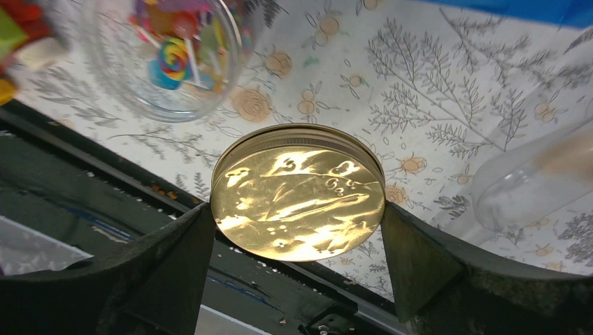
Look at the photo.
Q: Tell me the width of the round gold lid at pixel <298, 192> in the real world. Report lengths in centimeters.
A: 7.7 centimeters
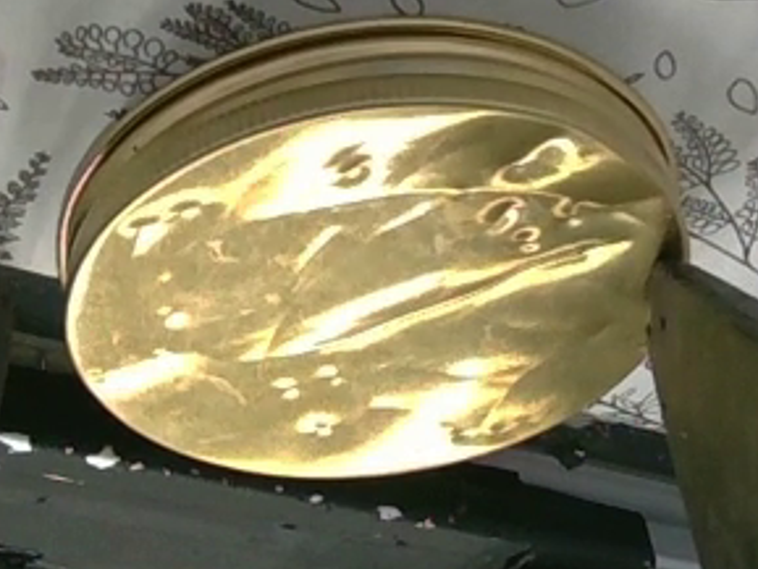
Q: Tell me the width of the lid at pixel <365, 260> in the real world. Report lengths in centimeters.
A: 7.4 centimeters
